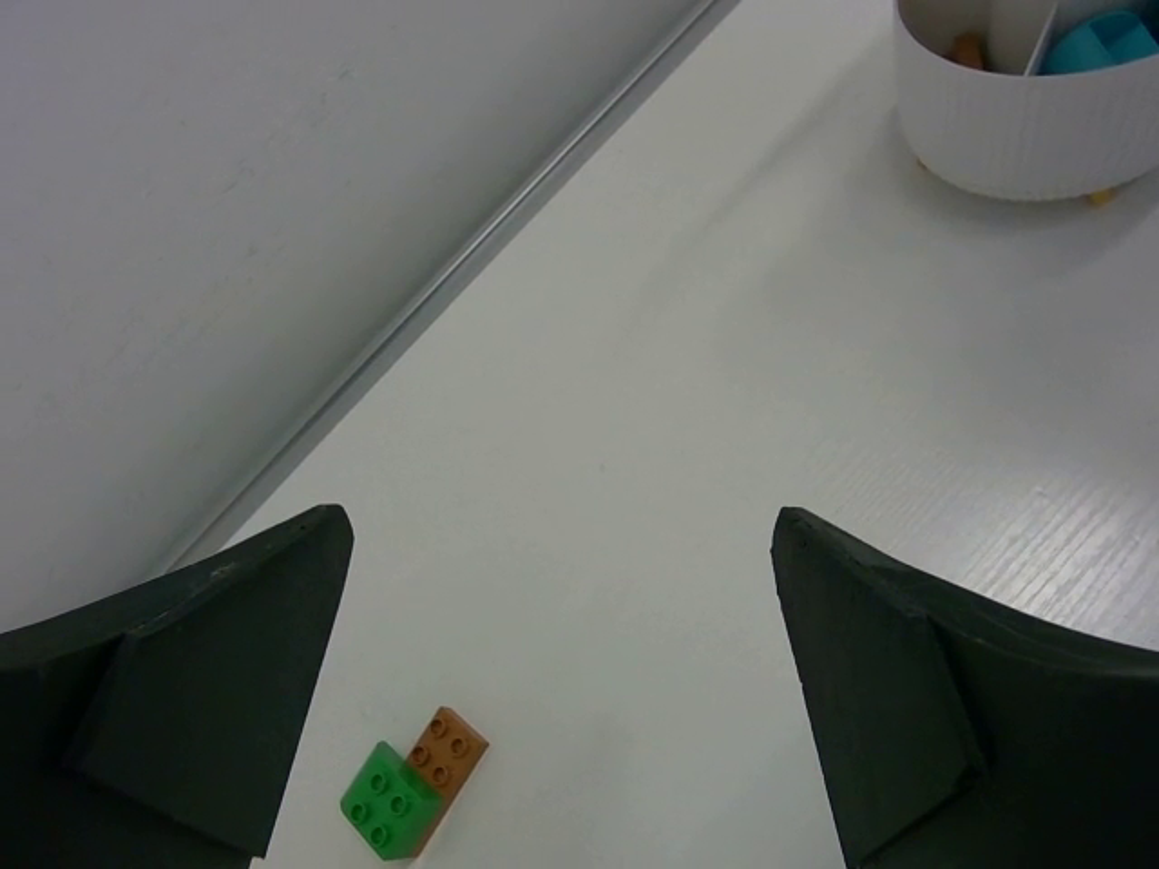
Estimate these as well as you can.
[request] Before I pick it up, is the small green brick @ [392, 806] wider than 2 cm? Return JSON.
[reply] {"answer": true}
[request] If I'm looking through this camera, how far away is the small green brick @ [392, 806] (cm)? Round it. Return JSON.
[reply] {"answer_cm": 33}
